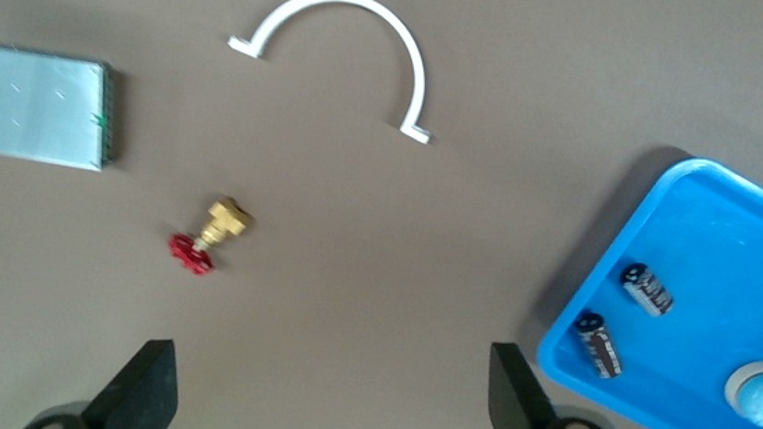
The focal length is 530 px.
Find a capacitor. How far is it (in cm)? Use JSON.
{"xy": [591, 332], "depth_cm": 52.6}
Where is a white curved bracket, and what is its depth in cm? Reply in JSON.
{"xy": [253, 47], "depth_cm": 47.2}
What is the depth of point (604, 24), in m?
0.476
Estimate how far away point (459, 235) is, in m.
0.536
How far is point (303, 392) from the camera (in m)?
0.595
